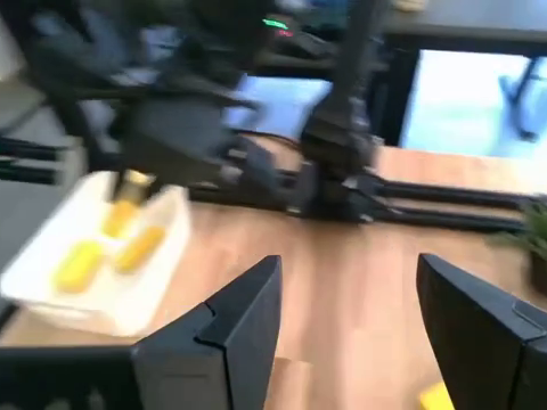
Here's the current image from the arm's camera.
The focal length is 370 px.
Please work out how wide the yellow bar block near (74, 277) is. Answer in mm. A rough figure will do. Don't use digits.
Answer: thirty-nine millimetres
Along whichever side is longest, how long is the yellow bar block near (74, 277) in mm? A rough figure will do. Don't use digits.
Answer: seventy-five millimetres
